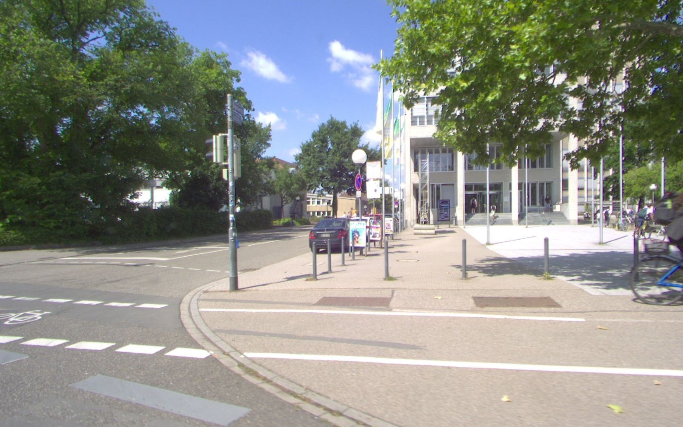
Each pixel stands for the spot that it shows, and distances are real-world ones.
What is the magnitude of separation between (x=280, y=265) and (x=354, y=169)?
55864mm

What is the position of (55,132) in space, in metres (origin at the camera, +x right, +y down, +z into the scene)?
(-15.04, -4.11, 22.08)

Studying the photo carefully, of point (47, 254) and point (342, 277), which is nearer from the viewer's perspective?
point (342, 277)

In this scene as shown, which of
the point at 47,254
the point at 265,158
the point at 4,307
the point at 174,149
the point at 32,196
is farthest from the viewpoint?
the point at 265,158

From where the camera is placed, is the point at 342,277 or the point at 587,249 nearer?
the point at 342,277

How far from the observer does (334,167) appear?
7239 cm

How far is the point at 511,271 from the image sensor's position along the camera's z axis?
987 centimetres

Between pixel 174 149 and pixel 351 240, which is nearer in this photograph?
pixel 351 240

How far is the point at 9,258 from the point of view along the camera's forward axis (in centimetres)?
1623

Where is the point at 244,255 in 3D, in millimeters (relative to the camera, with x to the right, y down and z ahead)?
(-3857, 1621, 16422)

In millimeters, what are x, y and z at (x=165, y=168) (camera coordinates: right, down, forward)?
(-12847, -3169, 30283)

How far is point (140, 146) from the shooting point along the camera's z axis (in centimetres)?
2790

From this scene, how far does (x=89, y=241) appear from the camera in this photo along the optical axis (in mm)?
22333

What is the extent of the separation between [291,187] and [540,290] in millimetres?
49832

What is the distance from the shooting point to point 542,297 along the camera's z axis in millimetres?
6651

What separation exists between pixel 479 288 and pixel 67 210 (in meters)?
21.7

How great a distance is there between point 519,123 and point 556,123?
1094mm

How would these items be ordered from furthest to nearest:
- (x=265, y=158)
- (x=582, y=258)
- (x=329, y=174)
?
1. (x=329, y=174)
2. (x=265, y=158)
3. (x=582, y=258)

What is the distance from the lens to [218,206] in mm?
36357

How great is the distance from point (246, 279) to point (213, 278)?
3.47 ft

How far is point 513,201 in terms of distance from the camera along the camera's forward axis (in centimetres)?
4034

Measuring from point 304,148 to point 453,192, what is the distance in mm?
33782

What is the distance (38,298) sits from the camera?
7.81 metres
